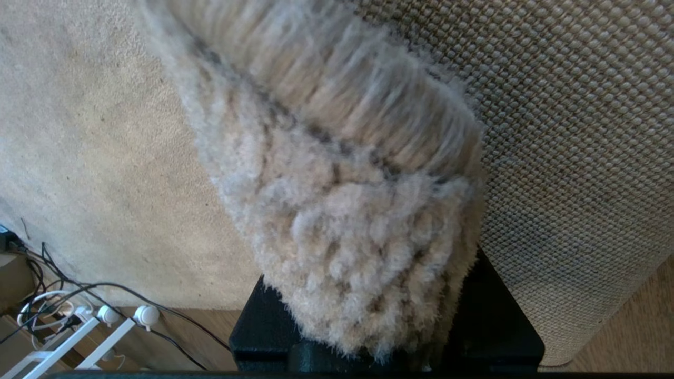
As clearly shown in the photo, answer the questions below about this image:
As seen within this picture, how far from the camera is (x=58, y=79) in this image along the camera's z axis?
0.453 meters

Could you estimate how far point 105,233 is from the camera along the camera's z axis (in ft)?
2.267

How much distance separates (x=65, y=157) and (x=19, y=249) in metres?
0.773

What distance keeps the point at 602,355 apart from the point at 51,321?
1529 mm

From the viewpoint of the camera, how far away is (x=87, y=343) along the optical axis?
1.136 m

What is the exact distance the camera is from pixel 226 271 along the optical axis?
0.555 metres

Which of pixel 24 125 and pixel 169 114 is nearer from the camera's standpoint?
pixel 169 114

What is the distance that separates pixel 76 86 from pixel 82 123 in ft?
0.210

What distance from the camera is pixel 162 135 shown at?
42.0 centimetres

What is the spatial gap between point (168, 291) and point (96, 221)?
0.655ft

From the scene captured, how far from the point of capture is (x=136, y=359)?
129.1 centimetres

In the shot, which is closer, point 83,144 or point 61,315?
point 83,144

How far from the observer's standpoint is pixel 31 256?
1086mm

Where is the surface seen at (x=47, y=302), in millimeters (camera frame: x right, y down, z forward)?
(-946, 358, 1107)

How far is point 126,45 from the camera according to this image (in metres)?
0.359

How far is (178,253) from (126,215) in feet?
0.380

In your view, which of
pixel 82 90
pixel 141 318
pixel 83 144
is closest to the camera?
pixel 82 90

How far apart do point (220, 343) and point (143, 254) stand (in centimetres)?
27.8

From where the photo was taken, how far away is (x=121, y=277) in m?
0.801

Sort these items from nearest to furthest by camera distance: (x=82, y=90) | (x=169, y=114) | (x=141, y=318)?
(x=169, y=114), (x=82, y=90), (x=141, y=318)

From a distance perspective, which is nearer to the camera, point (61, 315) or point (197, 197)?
point (197, 197)

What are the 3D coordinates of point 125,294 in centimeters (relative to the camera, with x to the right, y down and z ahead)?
(-54.2, 25.7, 86.4)

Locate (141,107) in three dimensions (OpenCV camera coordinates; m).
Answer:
(-0.234, -0.102, 0.406)
